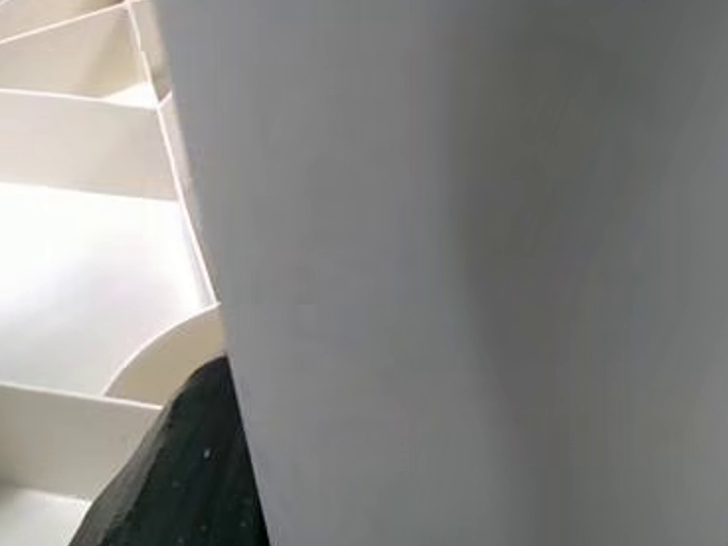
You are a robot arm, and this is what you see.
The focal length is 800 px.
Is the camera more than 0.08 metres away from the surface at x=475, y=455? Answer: No.
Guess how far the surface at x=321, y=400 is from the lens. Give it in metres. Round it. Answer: Approximately 0.05 metres.
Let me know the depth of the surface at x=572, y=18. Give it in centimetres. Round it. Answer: Approximately 5 centimetres.
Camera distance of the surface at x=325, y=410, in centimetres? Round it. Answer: Approximately 5 centimetres.
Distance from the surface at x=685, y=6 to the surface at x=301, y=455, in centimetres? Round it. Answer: Approximately 4 centimetres.
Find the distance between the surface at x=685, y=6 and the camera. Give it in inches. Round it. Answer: Approximately 2 inches.
